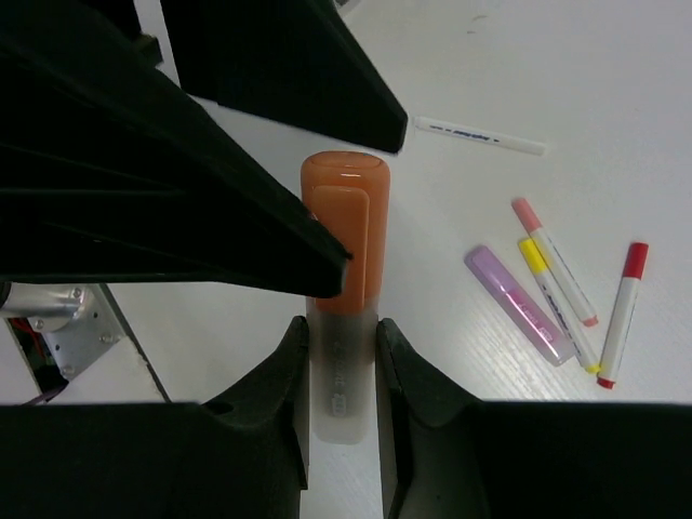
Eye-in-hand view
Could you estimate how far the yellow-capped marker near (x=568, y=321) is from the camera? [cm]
35.3 centimeters, roughly.
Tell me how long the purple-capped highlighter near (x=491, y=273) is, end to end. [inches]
4.7 inches or so.
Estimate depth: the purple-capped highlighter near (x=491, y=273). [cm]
About 36.7 centimeters.
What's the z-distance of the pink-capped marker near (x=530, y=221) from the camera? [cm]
It's 37.0 centimeters away.
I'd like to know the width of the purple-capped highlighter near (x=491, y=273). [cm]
Maybe 2.3 centimeters.
